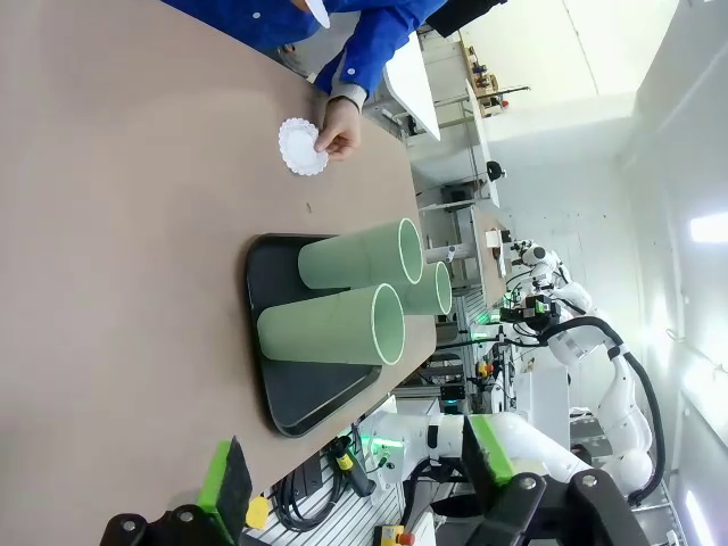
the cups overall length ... 170 millimetres
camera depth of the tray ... 565 millimetres
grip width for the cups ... 73 millimetres
